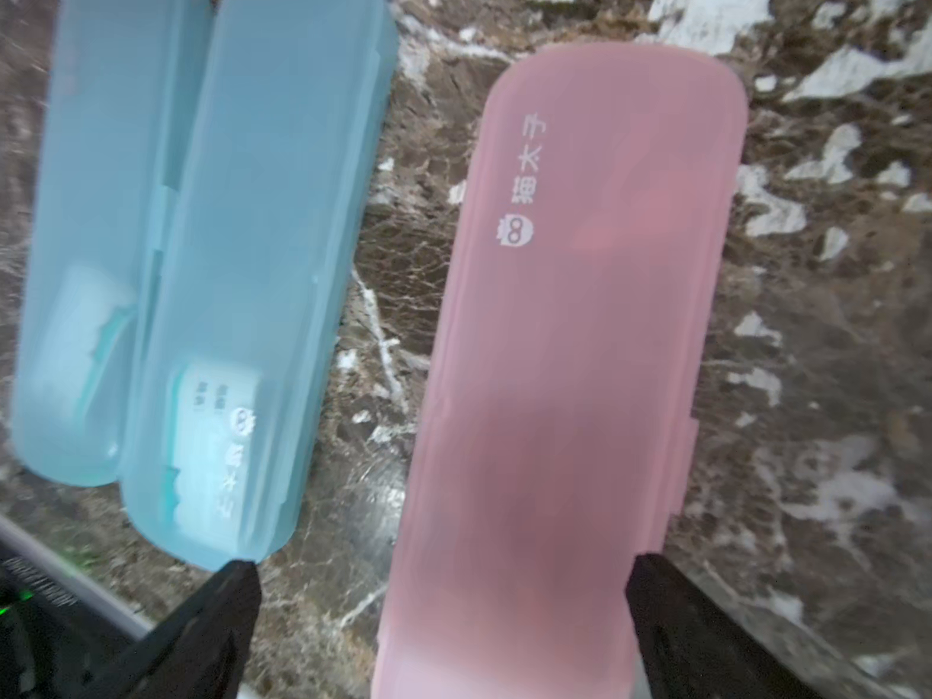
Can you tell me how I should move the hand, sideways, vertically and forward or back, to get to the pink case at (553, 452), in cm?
right by 3.3, up by 1.3 and forward by 2.9
